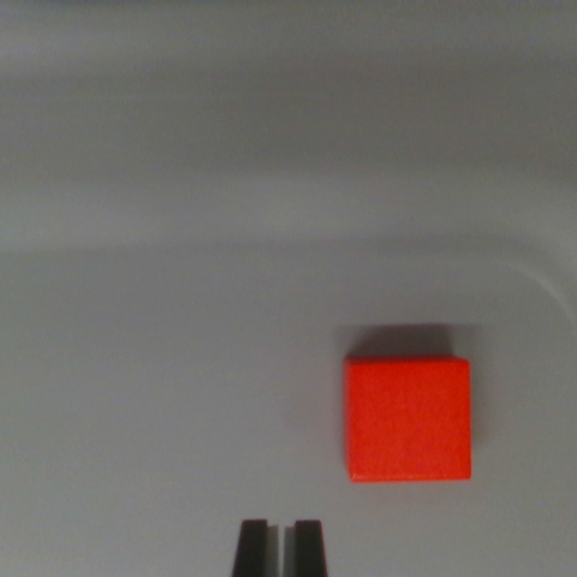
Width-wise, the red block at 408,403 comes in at 45 millimetres.
